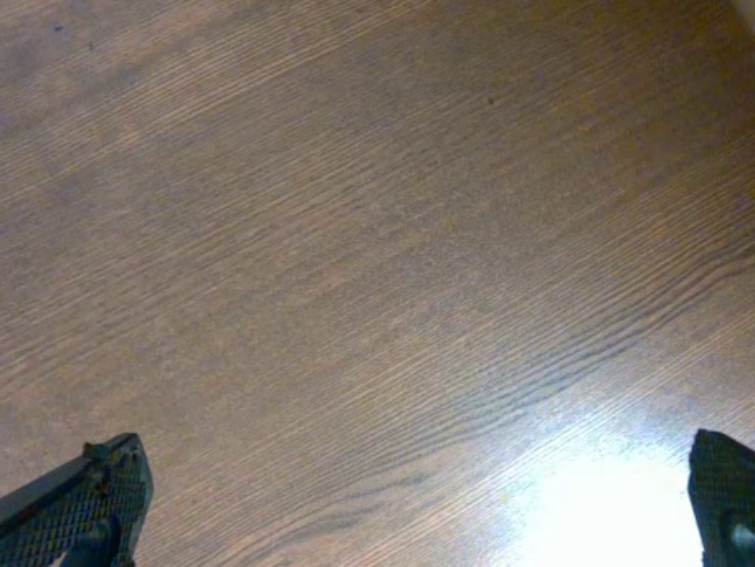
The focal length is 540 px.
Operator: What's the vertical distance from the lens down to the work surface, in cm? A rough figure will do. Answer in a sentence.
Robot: The camera is at 35 cm.
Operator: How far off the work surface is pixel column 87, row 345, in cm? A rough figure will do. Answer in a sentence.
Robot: Its height is 0 cm.
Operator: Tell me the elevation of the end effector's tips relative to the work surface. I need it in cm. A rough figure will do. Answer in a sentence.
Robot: The tips are 25 cm up.
